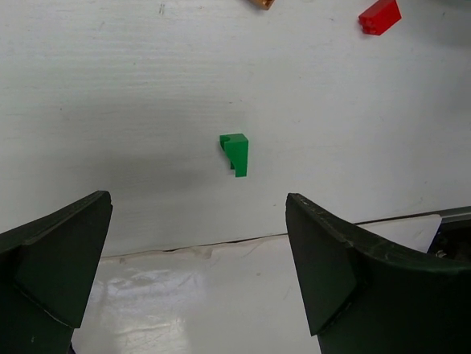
Suppose a hand presses on the camera-view left side of the small red lego near (382, 15) and shoves it sideways; will the small red lego near (382, 15) go away from the gripper or toward the gripper? Away from the gripper.
With 12 o'clock as straight ahead, which is closer to the direction of the small red lego near (382, 15) for a viewer in front of the camera looking back at it: 9 o'clock or 3 o'clock? 9 o'clock.
